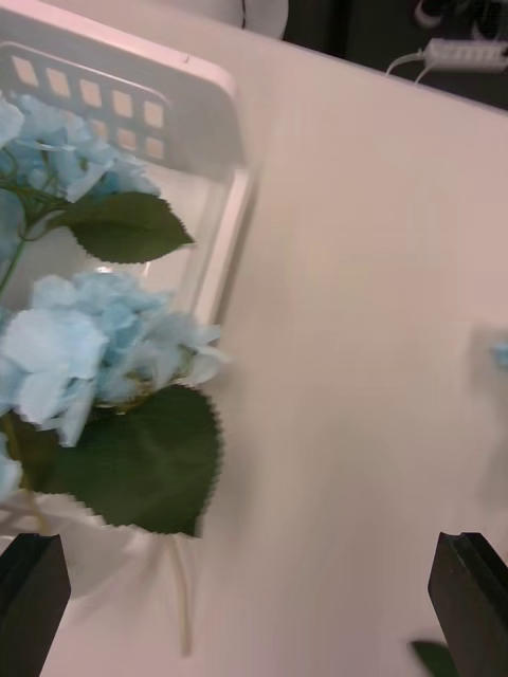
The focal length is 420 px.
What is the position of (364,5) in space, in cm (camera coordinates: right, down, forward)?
(38.5, -113.8, 139.9)

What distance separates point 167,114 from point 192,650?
434mm

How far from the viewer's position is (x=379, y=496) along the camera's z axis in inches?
15.03

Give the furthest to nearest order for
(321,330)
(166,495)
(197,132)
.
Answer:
1. (321,330)
2. (197,132)
3. (166,495)

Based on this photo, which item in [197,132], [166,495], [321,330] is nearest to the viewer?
[166,495]

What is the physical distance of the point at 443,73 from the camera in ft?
4.644

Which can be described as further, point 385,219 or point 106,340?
point 385,219

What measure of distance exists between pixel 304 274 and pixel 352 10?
1469mm

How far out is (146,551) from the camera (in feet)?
1.124

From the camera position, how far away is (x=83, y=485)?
22.8 cm

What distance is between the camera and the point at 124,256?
0.363 m

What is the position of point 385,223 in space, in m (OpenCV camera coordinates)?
(0.139, -0.120, 0.430)

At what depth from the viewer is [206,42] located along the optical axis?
43.1 cm

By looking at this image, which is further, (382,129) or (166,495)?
(382,129)

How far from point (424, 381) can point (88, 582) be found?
34.8 centimetres

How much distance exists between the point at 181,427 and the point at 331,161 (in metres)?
0.327

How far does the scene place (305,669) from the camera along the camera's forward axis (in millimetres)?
347

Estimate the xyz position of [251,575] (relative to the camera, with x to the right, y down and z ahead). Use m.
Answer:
(0.000, 0.203, 0.352)

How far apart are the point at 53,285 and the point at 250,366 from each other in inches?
7.34

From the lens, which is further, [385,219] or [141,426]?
[385,219]

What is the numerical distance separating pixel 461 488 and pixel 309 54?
0.480 meters

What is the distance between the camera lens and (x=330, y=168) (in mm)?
430

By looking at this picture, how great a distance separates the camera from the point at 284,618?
13.82 inches
